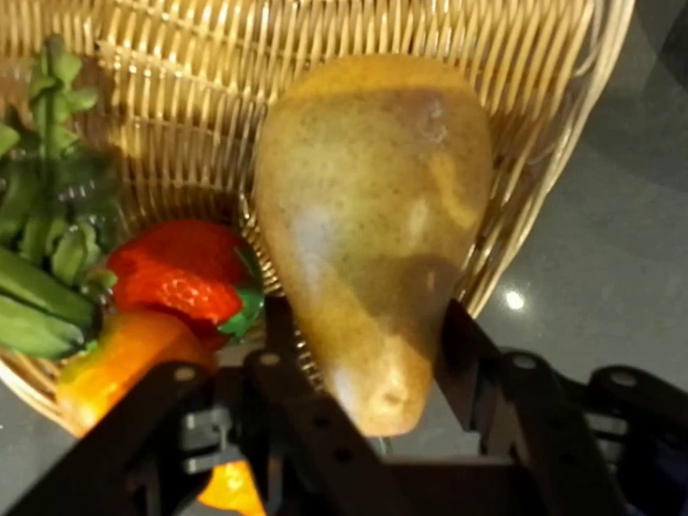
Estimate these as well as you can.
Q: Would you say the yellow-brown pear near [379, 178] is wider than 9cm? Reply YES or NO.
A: NO
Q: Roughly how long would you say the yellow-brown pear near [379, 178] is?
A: ~8.0cm
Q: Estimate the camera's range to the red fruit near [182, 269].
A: ~16.3cm
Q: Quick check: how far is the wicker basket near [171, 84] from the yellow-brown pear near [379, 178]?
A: ~8.1cm
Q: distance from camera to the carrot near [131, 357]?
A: ~13.8cm
